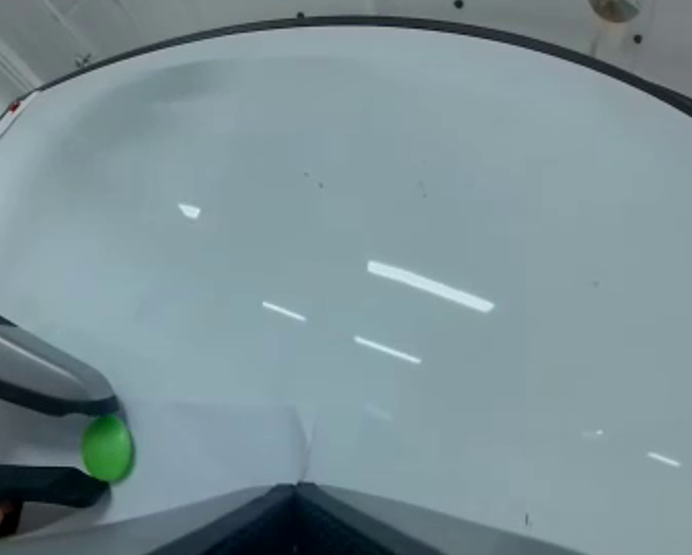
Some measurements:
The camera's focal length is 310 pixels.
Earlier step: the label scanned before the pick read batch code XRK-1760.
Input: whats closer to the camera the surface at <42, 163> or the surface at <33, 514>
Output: The surface at <33, 514>.
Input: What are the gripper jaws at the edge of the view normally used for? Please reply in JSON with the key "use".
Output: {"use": "grasping and holding objects"}
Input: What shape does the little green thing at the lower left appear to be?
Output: It looks round, slightly oval from this angle.
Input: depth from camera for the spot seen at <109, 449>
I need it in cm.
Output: Around 10.3 cm.
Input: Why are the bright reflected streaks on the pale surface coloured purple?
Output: They aren't purple; the bright streaks on the surface are white.
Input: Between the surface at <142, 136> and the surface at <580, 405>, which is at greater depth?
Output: The surface at <142, 136>.
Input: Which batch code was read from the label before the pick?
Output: The batch code read from the label was XRK-1760.
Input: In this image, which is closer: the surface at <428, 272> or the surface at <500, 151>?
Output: The surface at <428, 272>.
